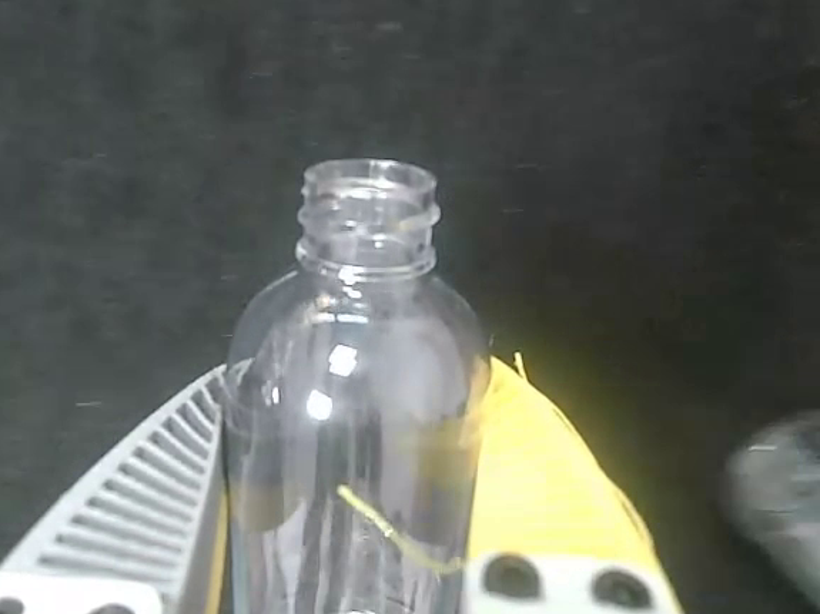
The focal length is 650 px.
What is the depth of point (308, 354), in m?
0.101
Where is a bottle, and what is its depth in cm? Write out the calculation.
Position in the image: (355, 376)
Endpoints: (224, 398), (481, 398)
Size in the image = 481 - 224 = 257 px
True size ≈ 4.2 cm
Distance = focal length × true size / size in the image = 650 × 4.2 / 257 = 10.6 cm
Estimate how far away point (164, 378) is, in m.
0.186
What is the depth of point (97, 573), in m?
0.080
